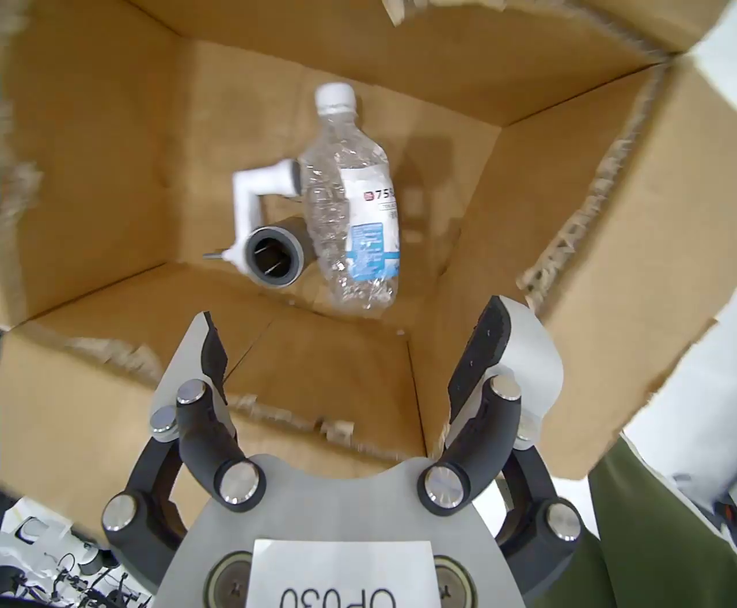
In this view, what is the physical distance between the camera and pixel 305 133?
0.796 feet

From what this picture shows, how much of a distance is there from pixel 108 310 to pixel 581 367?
31.5 cm

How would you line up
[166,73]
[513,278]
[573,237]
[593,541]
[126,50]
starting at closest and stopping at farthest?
1. [573,237]
2. [513,278]
3. [126,50]
4. [166,73]
5. [593,541]

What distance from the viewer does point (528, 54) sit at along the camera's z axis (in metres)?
0.113

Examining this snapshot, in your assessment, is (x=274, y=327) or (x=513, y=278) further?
(x=274, y=327)

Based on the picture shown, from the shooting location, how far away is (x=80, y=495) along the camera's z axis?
0.187m

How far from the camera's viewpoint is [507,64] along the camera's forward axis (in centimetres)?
12.7

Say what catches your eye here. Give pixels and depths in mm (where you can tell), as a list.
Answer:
- clear bottle (351, 224)
- white crank handle (257, 184): 242 mm
- grey tube (273, 256): 230 mm

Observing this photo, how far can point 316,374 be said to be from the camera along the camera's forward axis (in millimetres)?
222

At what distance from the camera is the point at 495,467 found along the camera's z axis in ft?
0.212

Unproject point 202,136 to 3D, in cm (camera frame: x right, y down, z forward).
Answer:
(-13.7, -15.4, 25.3)

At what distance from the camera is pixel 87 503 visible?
7.40 inches

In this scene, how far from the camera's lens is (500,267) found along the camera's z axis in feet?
0.540

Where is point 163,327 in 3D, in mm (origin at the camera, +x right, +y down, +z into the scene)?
(-146, 21, 217)

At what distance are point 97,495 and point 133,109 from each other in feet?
0.962

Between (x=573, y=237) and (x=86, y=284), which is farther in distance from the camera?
(x=86, y=284)

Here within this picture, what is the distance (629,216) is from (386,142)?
0.191 meters

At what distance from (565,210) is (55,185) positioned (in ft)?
0.980
